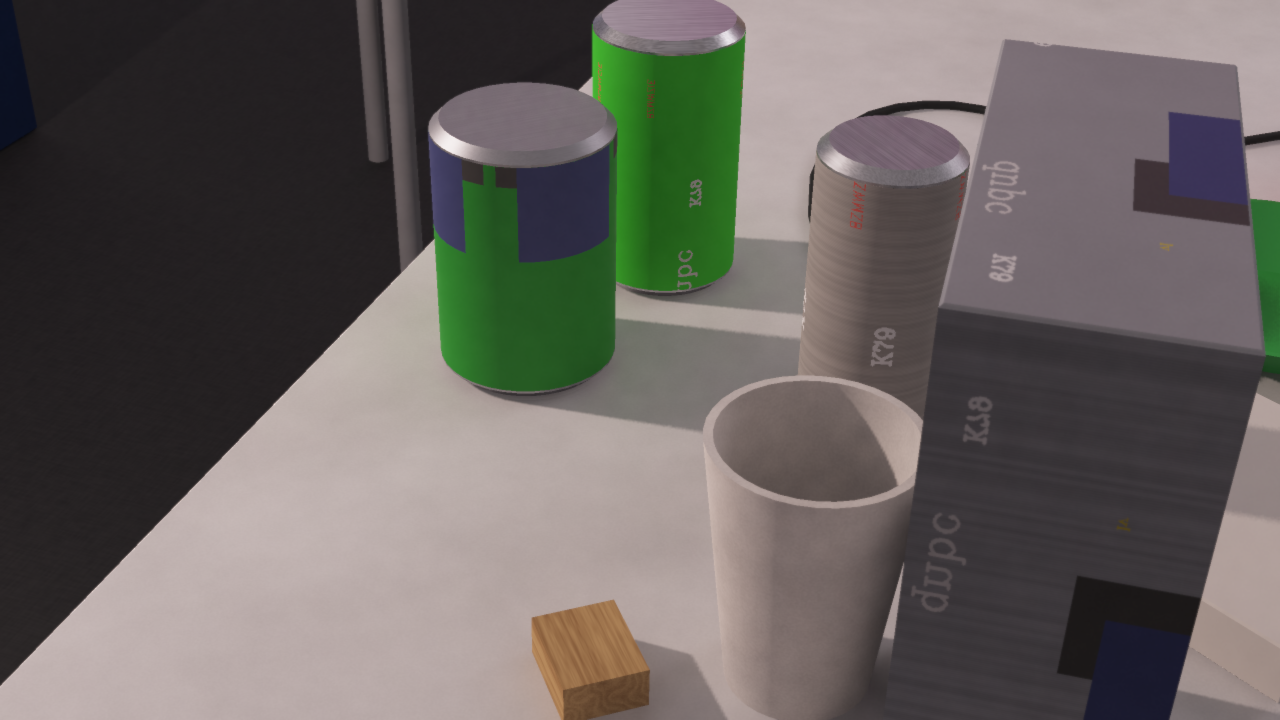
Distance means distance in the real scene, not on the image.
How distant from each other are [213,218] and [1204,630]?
1.774 m

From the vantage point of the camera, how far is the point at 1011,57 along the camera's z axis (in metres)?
0.418

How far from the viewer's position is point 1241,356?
0.298 m

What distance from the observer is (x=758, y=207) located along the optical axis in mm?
810

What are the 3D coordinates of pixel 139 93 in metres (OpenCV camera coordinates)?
(-0.764, -0.407, 2.460)

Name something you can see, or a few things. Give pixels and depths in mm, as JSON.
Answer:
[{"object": "block", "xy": [590, 661], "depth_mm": 508}]

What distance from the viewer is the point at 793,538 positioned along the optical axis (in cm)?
45.9

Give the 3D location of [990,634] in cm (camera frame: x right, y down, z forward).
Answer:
(7.5, 5.9, 34.7)

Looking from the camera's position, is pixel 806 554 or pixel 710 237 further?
pixel 710 237

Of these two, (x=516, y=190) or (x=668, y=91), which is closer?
(x=516, y=190)

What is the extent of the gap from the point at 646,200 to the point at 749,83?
266mm

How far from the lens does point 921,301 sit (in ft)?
1.853

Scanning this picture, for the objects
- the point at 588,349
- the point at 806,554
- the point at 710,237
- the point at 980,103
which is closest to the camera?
the point at 806,554

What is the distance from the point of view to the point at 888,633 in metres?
0.544

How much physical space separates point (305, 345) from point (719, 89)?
1.248 metres

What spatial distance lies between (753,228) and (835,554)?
1.151ft

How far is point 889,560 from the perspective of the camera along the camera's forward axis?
474 millimetres

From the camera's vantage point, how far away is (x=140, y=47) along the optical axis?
261.8 centimetres
